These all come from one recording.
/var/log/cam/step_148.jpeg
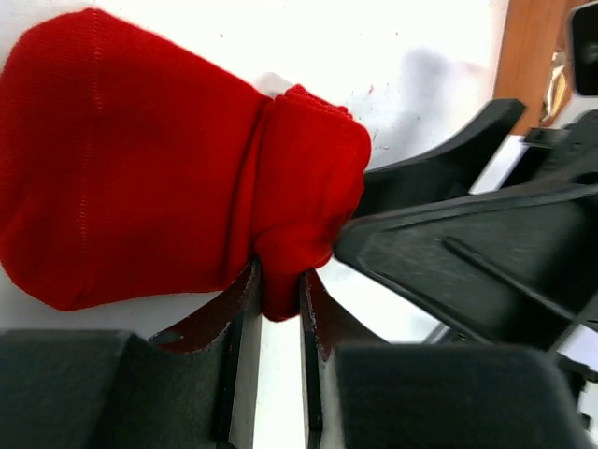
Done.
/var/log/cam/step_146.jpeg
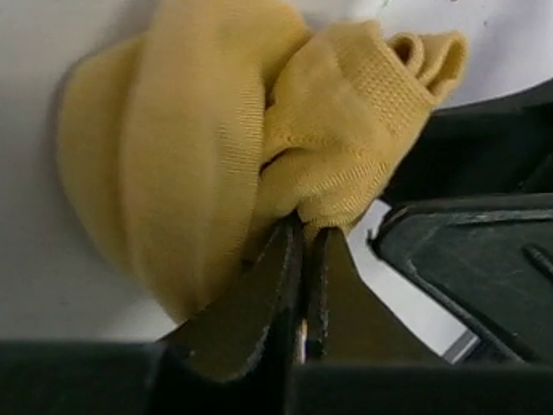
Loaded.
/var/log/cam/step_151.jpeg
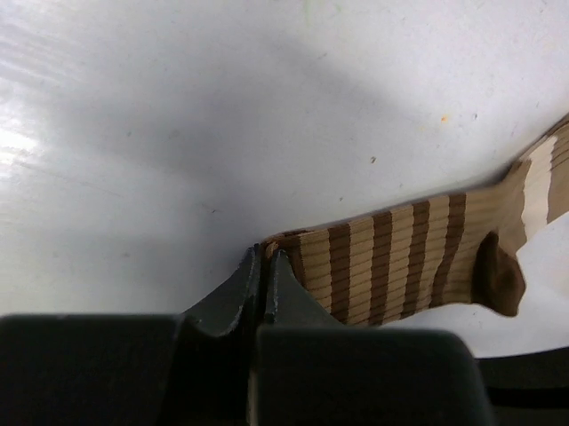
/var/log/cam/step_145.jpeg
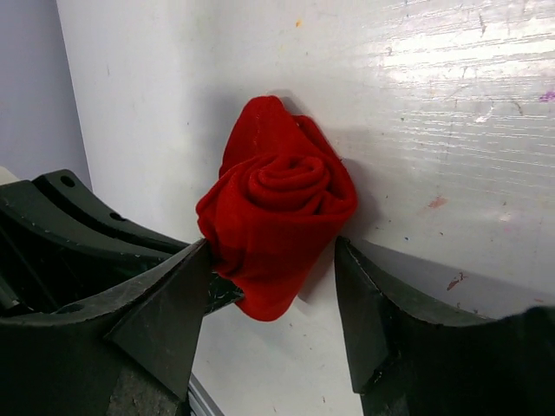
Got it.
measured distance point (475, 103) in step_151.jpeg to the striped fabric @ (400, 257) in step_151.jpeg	8.6 cm.
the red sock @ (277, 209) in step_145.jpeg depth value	12.7 cm.
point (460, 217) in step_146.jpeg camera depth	13.5 cm.
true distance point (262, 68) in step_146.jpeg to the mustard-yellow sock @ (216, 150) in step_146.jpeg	2.4 cm.
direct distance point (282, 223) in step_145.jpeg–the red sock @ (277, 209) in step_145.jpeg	0.6 cm.
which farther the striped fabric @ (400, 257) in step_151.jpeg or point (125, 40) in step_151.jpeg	The striped fabric @ (400, 257) in step_151.jpeg.
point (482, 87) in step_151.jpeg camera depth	16.9 cm.
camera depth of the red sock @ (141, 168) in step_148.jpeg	10.8 cm.
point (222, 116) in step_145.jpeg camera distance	20.6 cm.
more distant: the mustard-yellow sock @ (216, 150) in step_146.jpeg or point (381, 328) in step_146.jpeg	The mustard-yellow sock @ (216, 150) in step_146.jpeg.
